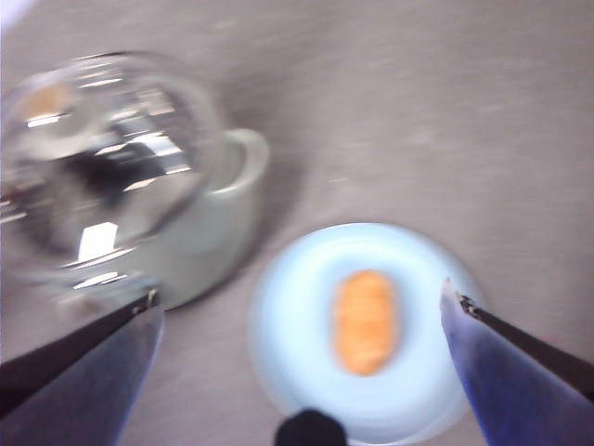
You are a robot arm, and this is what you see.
Up/down (gripper camera) from the gripper's centerline to the plate at (297, 363):
down
camera depth of the plate at (297, 363):
38 cm
